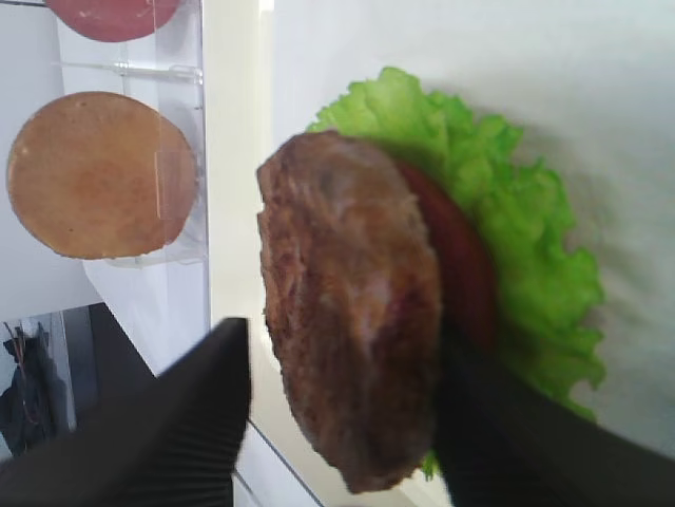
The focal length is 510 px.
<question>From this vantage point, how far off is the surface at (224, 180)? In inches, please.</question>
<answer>9.8 inches</answer>
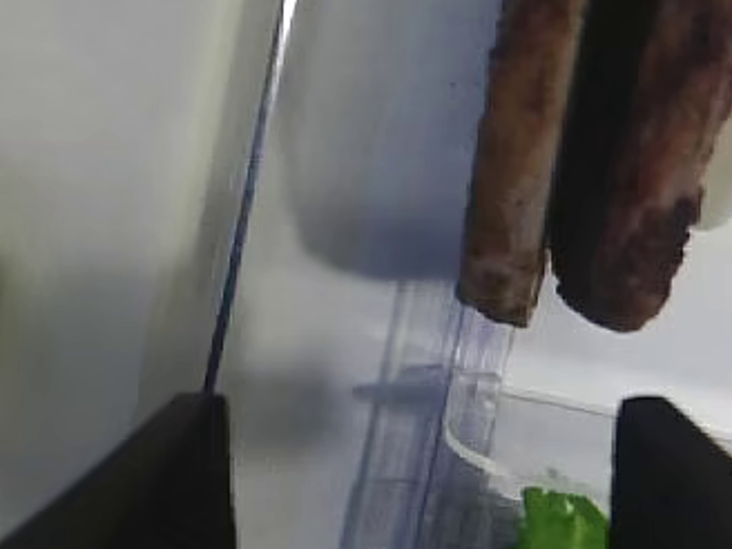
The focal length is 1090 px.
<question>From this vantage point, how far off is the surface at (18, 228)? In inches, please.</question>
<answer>10.5 inches</answer>
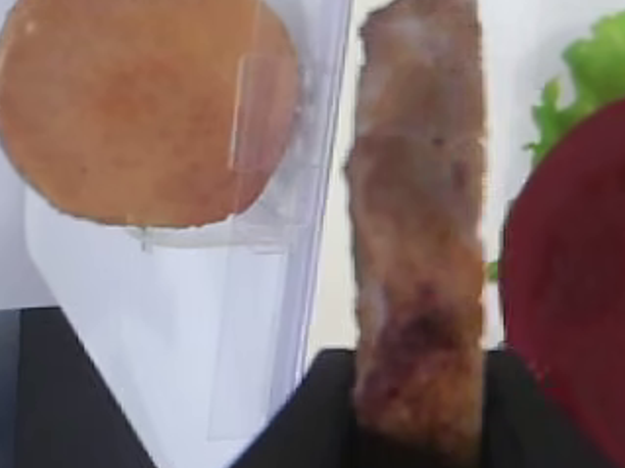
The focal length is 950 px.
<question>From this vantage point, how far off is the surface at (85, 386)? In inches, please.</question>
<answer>26.0 inches</answer>
